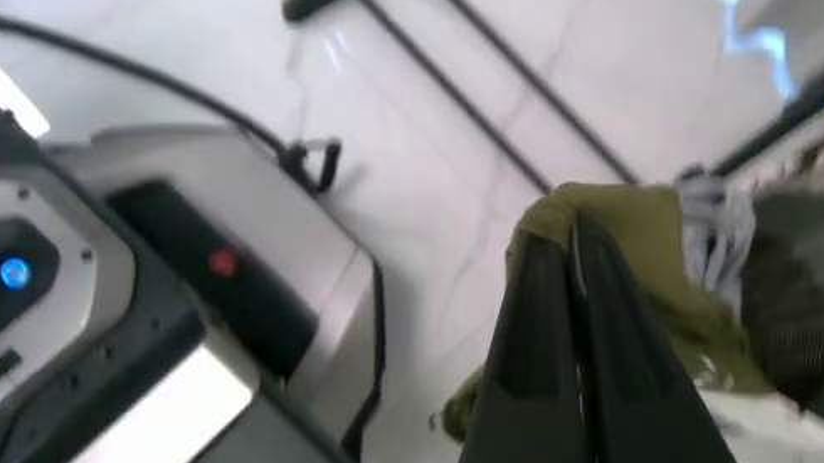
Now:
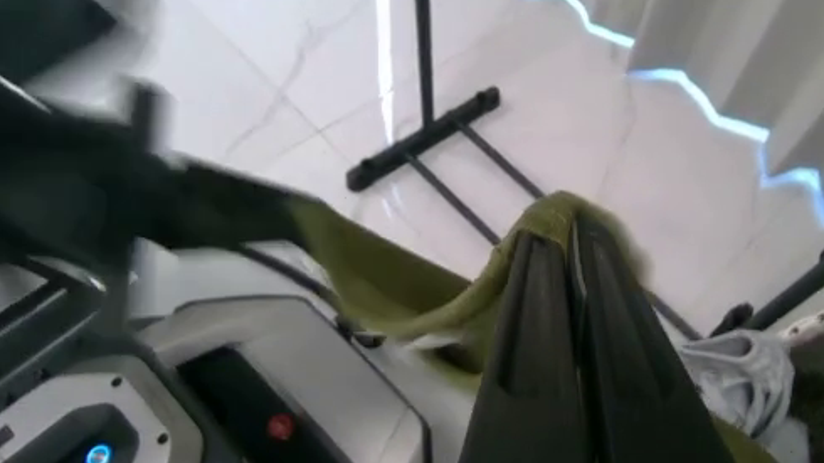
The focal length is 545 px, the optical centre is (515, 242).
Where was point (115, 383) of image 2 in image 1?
[22, 193]
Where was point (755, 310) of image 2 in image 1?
[711, 166]
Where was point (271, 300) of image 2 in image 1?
[201, 135]
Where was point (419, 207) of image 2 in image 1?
[366, 47]
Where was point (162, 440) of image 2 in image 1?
[86, 256]
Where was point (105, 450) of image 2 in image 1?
[21, 265]
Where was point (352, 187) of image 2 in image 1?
[288, 18]
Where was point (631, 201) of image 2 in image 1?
[593, 52]
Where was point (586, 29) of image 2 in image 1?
out of view
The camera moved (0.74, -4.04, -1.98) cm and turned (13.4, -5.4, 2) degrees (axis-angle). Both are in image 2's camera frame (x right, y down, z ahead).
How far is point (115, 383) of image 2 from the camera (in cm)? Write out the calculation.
Same point in image 1: (22, 193)
Lens distortion: small
Without the rotation = (22, 193) rotated by (-13.4, 5.4, -2) degrees = (105, 335)
Shift in y = 335 - 383 = -48 px
Pixels from centre = 335 - 242 = 93 px
Depth = (focal length * move down - pixels from centre * move ahead) / shift = (545 * (-4.04) - 93 * (-1.98)) / (-48) = (-2201.8 - (-184.14)) / (-48) = -2017.66 / (-48) = 42.0 cm
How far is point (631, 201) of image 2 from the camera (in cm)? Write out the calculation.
Same point in image 1: (593, 52)
Lens distortion: small
Without the rotation = (593, 52) rotated by (-13.4, 5.4, -2) degrees = (637, 181)
Shift in y = 181 - 201 = -20 px
Pixels from centre = 181 - 242 = -61 px
Depth = (focal length * move down - pixels from centre * move ahead) / shift = (545 * (-4.04) - (-61) * (-1.98)) / (-20) = (-2201.8 - 120.78) / (-20) = -2322.58 / (-20) = 116.1 cm
